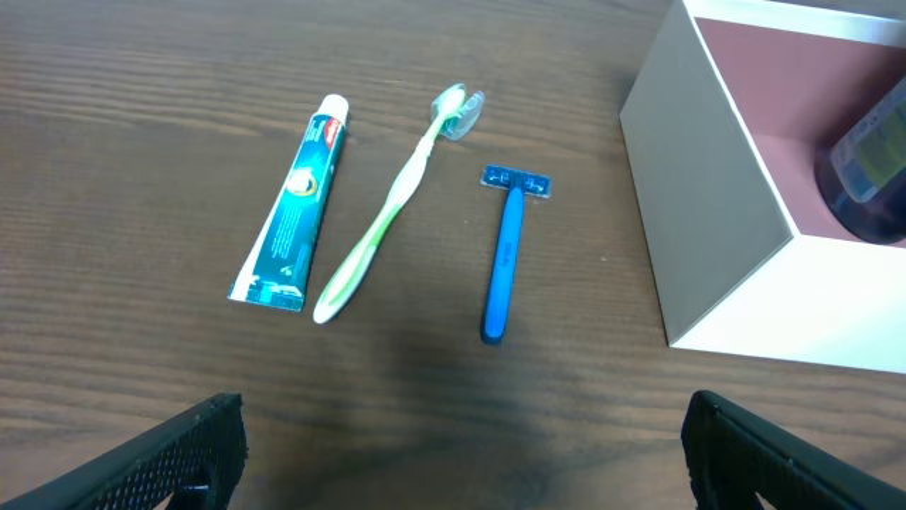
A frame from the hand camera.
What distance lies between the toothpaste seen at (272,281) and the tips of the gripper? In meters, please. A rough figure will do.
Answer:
Approximately 0.15m
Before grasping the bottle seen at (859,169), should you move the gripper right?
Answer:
Yes
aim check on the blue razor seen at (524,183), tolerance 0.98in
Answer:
No
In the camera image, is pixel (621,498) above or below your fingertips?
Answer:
Below
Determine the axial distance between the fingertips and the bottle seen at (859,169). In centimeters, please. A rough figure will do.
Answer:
Approximately 21cm
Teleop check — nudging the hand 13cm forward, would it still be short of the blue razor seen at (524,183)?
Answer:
Yes
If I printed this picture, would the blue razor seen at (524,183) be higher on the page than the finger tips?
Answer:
Yes
